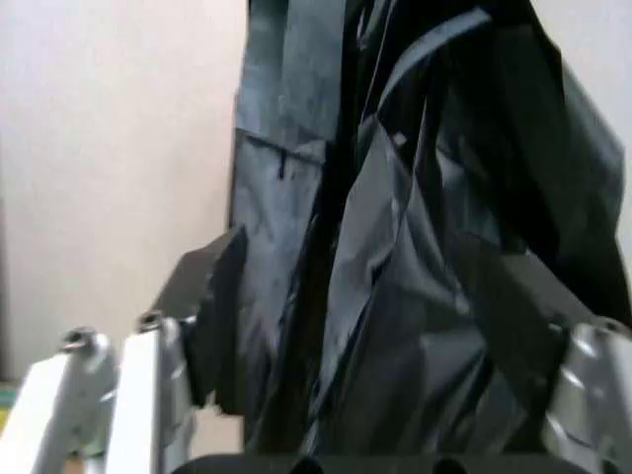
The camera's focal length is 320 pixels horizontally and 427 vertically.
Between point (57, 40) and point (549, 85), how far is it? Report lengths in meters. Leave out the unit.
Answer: 0.534
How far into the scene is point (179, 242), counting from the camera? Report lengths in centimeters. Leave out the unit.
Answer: 38.9
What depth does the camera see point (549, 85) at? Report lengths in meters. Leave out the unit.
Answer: 0.168
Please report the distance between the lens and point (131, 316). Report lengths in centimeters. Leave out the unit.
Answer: 43.3
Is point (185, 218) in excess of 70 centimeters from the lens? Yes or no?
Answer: no
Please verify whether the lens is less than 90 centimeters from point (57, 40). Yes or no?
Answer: yes
